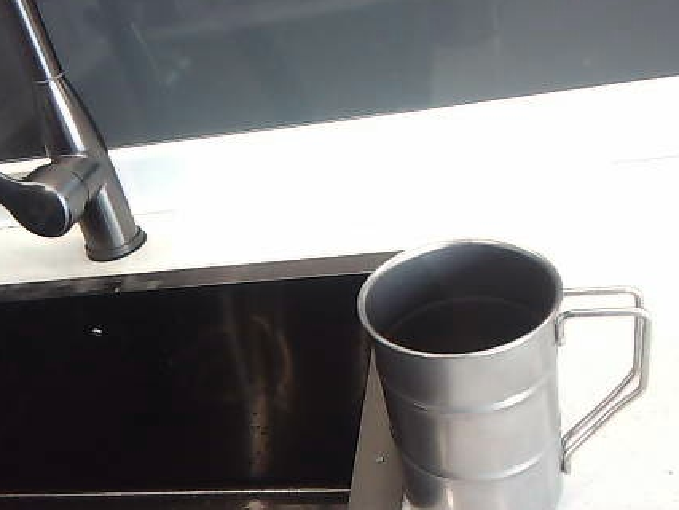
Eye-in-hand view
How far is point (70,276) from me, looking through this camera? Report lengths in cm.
55.7 cm
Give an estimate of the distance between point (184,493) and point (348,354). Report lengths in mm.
211 mm
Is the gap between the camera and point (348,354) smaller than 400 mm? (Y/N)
N
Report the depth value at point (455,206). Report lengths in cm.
54.2 cm
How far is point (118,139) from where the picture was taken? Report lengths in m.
0.617 m
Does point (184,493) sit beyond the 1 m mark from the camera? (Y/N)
N
